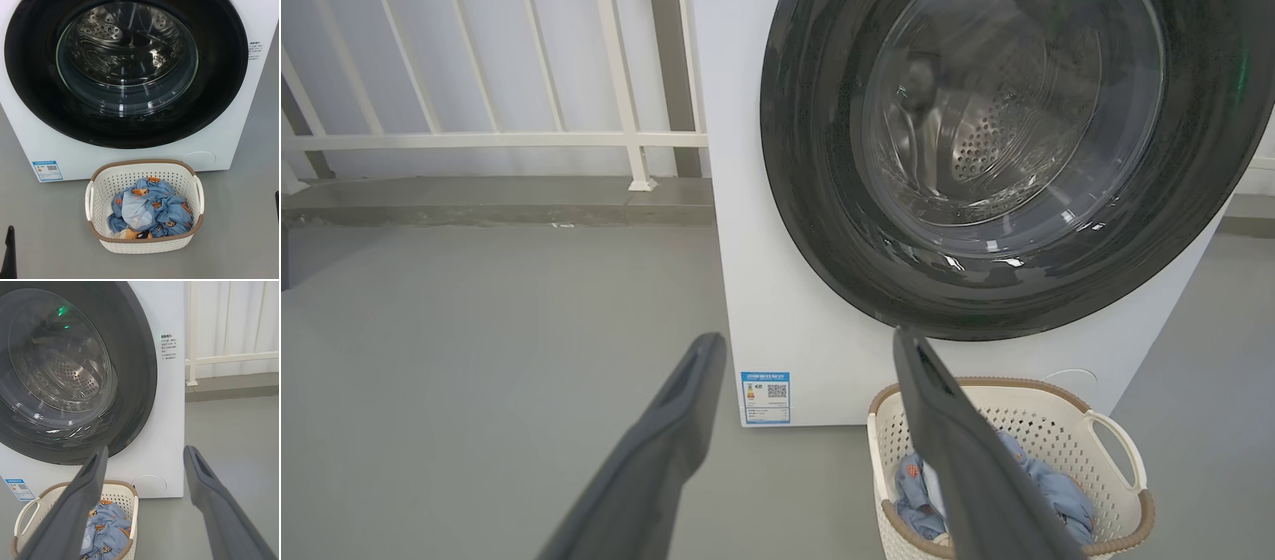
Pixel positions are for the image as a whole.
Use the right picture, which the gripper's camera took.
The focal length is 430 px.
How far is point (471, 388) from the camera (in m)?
0.678
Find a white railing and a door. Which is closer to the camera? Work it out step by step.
White railing: pixel (487, 138), depth ≈ 114.8 cm
Door: pixel (831, 224), depth ≈ 42.6 cm
Comparison: 42.6 < 114.8
Answer: door
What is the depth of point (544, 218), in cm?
120.0
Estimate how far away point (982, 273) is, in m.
0.479
